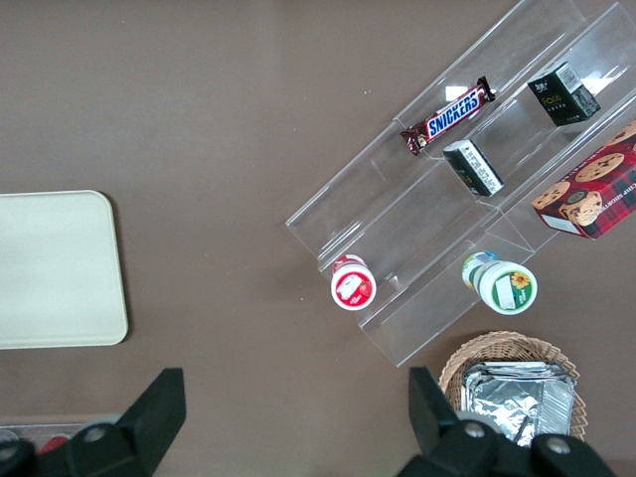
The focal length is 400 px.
**Question:** Point column 543, row 363 — depth?
**Answer:** Estimated at 60.4 centimetres.

**Question:** Can you tell how far point column 180, row 343 is from the camera?
**Answer:** Around 66.5 centimetres.

**Question:** is point column 355, row 267 more distant from the lens than point column 114, row 368
Yes or no?
**Answer:** No

**Question:** camera to point column 256, row 286 distance pls
**Answer:** About 64.4 centimetres.

**Question:** depth from camera for point column 89, row 176
**Answer:** Its depth is about 62.2 centimetres.

